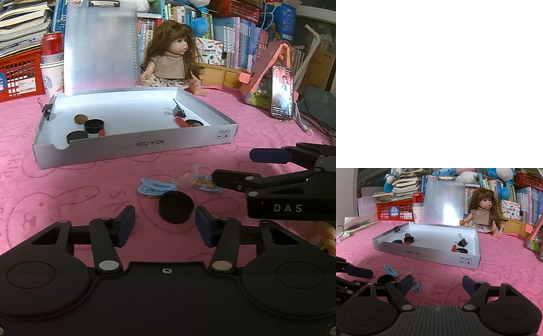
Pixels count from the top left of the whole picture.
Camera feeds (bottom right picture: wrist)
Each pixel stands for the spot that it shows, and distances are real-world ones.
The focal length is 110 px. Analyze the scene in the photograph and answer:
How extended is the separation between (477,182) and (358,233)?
0.747 metres

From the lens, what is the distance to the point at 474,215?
1.612 feet

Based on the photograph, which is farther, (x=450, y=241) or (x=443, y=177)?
(x=443, y=177)

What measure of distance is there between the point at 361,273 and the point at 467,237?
0.356m

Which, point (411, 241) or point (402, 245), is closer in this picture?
point (402, 245)

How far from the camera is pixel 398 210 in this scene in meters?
0.653

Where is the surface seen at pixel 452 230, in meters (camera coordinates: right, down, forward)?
(0.053, -0.085, 0.426)

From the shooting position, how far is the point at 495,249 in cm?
32.7

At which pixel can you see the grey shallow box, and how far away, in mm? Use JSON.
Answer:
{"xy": [425, 253], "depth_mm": 239}

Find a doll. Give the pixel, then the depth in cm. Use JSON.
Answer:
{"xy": [483, 217], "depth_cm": 46.3}

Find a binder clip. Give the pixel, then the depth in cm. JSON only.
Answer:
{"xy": [462, 242], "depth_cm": 32.5}

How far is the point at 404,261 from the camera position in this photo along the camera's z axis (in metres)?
0.246

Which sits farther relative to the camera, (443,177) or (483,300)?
(443,177)

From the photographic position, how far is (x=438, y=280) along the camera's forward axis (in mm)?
196

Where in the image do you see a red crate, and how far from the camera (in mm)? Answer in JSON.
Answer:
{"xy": [394, 210], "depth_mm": 664}

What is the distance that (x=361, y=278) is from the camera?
0.178m

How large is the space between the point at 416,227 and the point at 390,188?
0.482 metres

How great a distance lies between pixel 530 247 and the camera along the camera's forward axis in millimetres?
331

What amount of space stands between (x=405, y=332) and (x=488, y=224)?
0.521 metres

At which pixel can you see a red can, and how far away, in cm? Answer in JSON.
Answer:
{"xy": [418, 198], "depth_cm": 51.3}

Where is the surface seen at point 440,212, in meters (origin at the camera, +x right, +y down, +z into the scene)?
(0.007, -0.208, 0.541)

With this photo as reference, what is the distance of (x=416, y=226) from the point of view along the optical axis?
46.1 centimetres

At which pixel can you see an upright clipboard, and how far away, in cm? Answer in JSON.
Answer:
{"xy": [444, 203], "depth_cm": 53.4}
